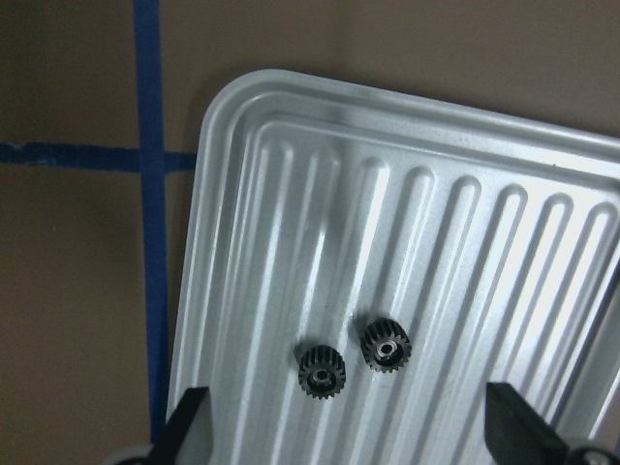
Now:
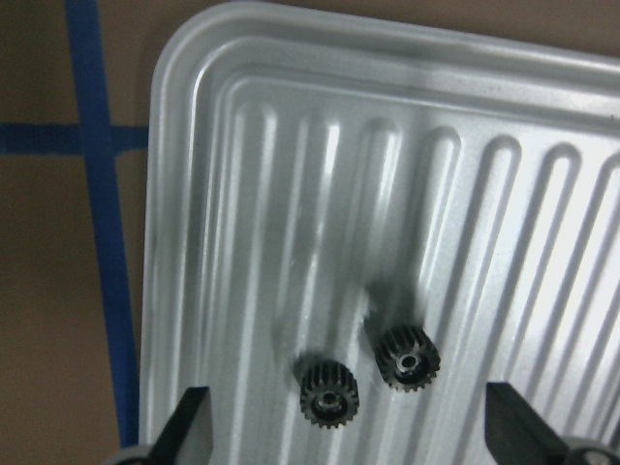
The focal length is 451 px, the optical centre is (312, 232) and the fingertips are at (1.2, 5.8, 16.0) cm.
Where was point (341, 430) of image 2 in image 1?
[330, 402]
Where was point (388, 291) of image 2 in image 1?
[373, 291]
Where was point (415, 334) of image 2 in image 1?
[392, 327]
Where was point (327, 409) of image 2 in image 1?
[320, 383]
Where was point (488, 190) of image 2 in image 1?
[455, 217]
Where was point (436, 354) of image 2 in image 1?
[408, 343]
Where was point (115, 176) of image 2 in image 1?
[164, 190]
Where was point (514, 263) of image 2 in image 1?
[474, 275]
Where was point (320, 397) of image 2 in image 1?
[314, 374]
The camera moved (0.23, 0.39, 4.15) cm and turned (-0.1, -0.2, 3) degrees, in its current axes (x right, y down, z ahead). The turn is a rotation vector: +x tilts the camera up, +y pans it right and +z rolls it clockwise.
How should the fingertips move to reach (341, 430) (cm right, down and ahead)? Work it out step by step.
Same point in image 1: (330, 402)
Lens distortion: small
Corrected for the turn = (330, 402) rotated by (0.1, 0.2, -3) degrees = (340, 400)
Disparity in y = 400 - 430 = -30 px
Pixels from centre = 400 - 232 = 168 px
Depth = (focal length * move down - pixels from centre * move ahead) / disparity = (451 * 0.39 - 168 * 4.15) / (-30) = (175.89 - 697.2) / (-30) = -521.31 / (-30) = 17.4 cm
Right of the camera = (x - centre x) * depth / focal length = (341 - 312) * 17.4 / 451 = 1.1 cm
Down from the camera = (y - centre y) * depth / focal length = (430 - 232) * 17.4 / 451 = 7.6 cm
From the fingertips = (right, down, depth) - fingertips = (1.1, 7.6, 17.4) - (1.2, 5.8, 16.0) = (-0.1, 1.8, 1.4) cm
Between the fingers? no
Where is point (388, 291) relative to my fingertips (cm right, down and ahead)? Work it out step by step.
Same point in image 1: (373, 291)
Lens distortion: small
Corrected for the turn = (373, 291) rotated by (0.1, 0.2, -3) degrees = (378, 287)
Disparity in x = 378 - 388 = -10 px
Pixels from centre = 378 - 312 = 66 px
Depth = (focal length * move right - pixels from centre * move ahead) / disparity = (451 * 0.23 - 66 * 4.15) / (-10) = (103.73 - 273.9) / (-10) = -170.17 / (-10) = 17.0 cm
Right of the camera = (x - centre x) * depth / focal length = (388 - 312) * 17.0 / 451 = 2.9 cm
Down from the camera = (y - centre y) * depth / focal length = (291 - 232) * 17.0 / 451 = 2.2 cm
From the fingertips = (right, down, depth) - fingertips = (2.9, 2.2, 17.0) - (1.2, 5.8, 16.0) = (1.7, -3.6, 1.0) cm
Between the fingers? no
